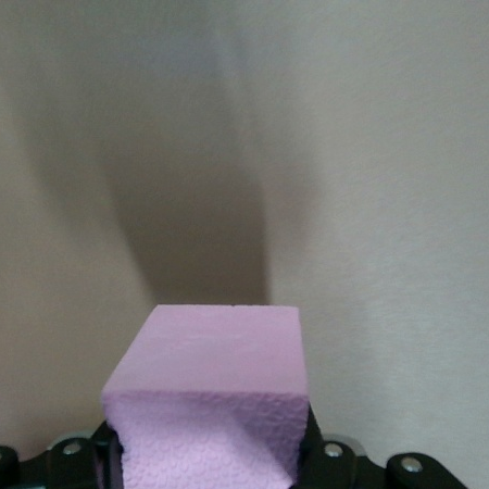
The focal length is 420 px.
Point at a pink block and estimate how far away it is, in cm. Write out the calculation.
Position in the image: (204, 397)
Endpoints: (105, 413), (306, 413)
Apparent size = 306 - 105 = 201 px
Real size: about 5.8 cm
Depth = focal length * real size / apparent size = 420 * 5.8 / 201 = 12.1 cm
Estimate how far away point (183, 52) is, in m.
0.201
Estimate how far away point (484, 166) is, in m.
0.198
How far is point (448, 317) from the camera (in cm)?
22.1
